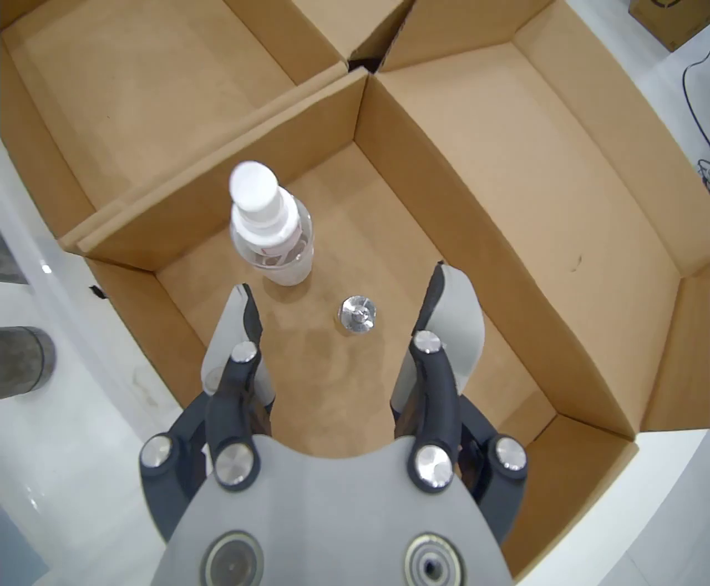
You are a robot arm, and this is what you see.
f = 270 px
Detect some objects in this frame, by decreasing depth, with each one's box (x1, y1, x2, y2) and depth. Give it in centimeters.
cardboard box: [0, 0, 411, 250]; 21.5 cm
cardboard box: [77, 0, 710, 578]; 19.3 cm
small silver metal object: [338, 295, 377, 334]; 16.9 cm
clear plastic pump bottle: [229, 161, 314, 286]; 10.0 cm
small silver metal object: [140, 435, 172, 468]; 6.8 cm
small silver metal object: [214, 443, 254, 486]; 5.5 cm
small silver metal object: [414, 444, 454, 488]; 5.5 cm

